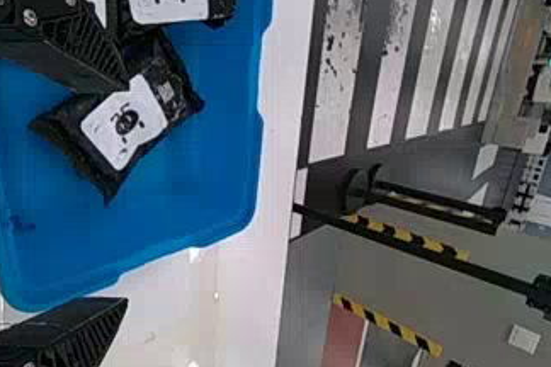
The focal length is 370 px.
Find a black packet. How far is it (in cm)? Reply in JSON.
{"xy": [106, 129], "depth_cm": 29.4}
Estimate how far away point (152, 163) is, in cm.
37.1
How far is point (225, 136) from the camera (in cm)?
37.9
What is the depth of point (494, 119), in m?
5.869
